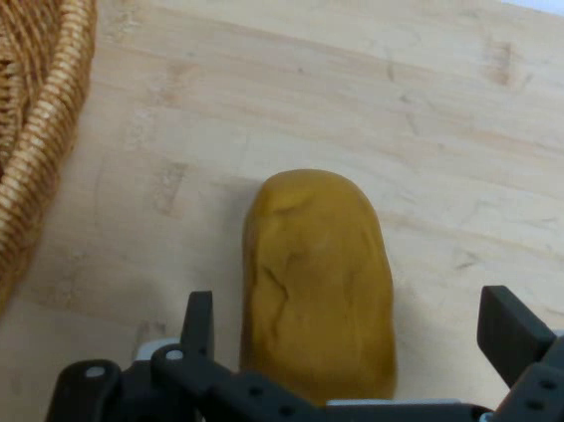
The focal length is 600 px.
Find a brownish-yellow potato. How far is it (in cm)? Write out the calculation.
Position in the image: (319, 283)
Endpoints: (243, 287), (393, 287)
Apparent size = 393 - 243 = 150 px
Physical size ≈ 4.6 cm
Depth = focal length · physical size / apparent size = 600 · 4.6 / 150 = 18.4 cm
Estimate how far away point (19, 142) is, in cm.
17.1
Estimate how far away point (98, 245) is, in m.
0.237
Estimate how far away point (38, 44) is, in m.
0.250
